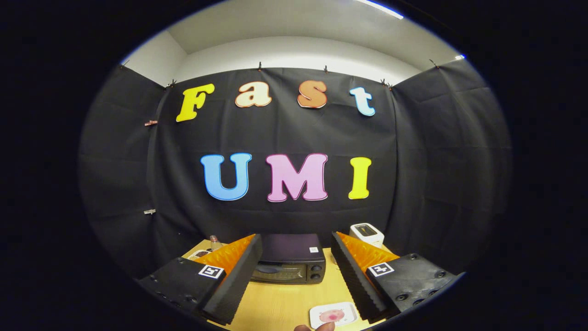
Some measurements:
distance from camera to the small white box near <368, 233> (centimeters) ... 65
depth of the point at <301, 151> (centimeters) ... 82
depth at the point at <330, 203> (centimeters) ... 85
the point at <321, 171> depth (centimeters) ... 83
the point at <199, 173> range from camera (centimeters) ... 76
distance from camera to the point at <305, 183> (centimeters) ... 83
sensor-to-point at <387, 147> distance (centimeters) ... 90
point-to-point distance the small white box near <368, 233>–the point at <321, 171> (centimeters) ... 49
